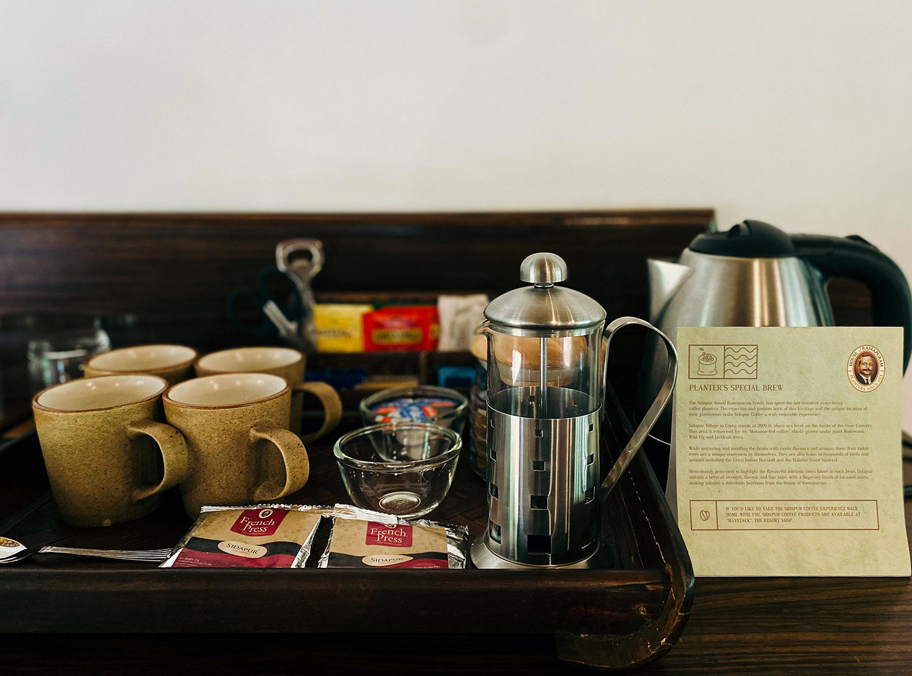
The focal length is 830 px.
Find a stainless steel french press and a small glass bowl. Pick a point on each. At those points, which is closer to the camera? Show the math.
Stainless steel french press: pixel (548, 420), depth ≈ 54.4 cm
Small glass bowl: pixel (399, 466), depth ≈ 63.3 cm
Comparison: 54.4 < 63.3
Closer to the camera: stainless steel french press
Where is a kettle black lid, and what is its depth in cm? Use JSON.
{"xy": [746, 242], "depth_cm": 68.0}
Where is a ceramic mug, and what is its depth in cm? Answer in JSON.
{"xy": [107, 448], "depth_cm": 61.1}
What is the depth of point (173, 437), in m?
0.609
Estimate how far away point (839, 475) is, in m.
0.606
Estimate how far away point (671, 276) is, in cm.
72.3
